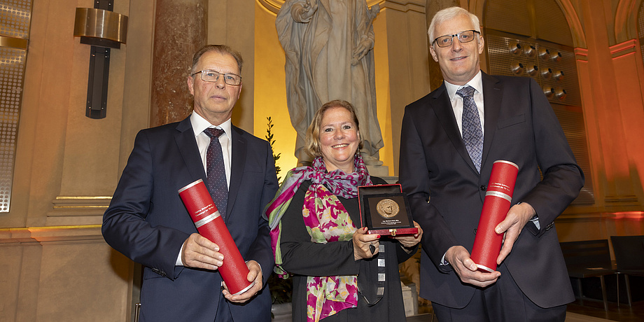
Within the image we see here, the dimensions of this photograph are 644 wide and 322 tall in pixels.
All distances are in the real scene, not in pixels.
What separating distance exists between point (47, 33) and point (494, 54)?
732 cm

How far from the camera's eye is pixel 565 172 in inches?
61.7

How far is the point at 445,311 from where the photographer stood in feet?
5.30

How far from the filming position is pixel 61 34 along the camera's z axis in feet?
14.8

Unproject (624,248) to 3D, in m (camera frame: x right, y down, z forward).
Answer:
(4.50, 1.30, 6.24)

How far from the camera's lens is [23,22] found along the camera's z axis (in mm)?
4410

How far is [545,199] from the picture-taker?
1485 mm

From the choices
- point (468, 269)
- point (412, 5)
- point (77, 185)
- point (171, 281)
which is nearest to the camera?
point (468, 269)

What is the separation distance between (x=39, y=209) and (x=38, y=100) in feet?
3.69

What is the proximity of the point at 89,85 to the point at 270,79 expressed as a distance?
299 cm

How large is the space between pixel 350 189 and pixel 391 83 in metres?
5.28

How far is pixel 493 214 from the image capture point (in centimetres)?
135

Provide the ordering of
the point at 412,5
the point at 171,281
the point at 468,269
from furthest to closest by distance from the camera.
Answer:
the point at 412,5
the point at 171,281
the point at 468,269

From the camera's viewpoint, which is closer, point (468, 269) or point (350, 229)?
point (468, 269)

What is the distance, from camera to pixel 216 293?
167 centimetres

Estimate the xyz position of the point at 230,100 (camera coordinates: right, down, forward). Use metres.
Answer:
(-0.41, -0.27, 1.88)

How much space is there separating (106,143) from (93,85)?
2.05 ft

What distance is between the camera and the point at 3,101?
4211 mm

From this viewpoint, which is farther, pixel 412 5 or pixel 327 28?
pixel 412 5

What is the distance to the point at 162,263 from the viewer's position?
1538 mm

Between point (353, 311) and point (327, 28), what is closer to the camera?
point (353, 311)

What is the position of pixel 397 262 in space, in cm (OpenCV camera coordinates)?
(35, 47, 195)

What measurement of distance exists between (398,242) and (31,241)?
3751 millimetres
